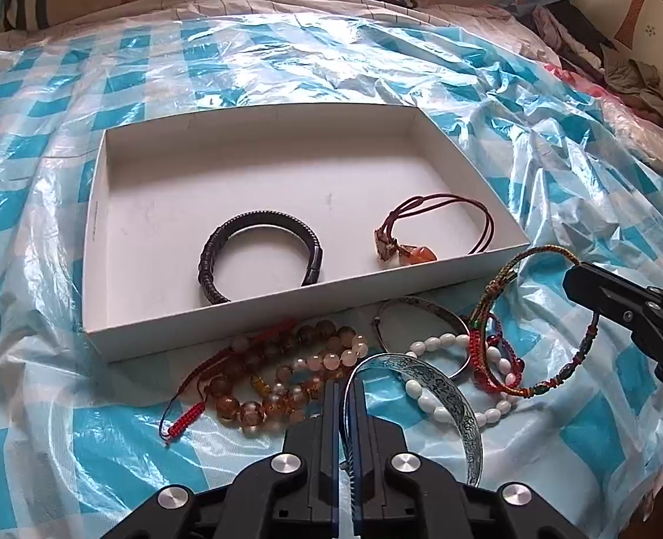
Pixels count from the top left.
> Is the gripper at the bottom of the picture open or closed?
Closed, or nearly so.
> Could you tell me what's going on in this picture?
Black grippers are handling bracelets beside a shallow white box that already has two in it, with more bracelets lying on a blue-and-white plastic-looking sheet.
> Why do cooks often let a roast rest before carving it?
Resting helps the meat keep more of its juices when it is cut.
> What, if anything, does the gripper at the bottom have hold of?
It is holding a silver bangle with an engraved-looking pattern.
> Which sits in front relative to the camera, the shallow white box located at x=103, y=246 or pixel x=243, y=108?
The shallow white box located at x=103, y=246
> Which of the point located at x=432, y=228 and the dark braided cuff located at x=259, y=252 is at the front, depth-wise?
The dark braided cuff
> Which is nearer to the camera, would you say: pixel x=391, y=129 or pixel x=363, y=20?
Pixel x=391, y=129
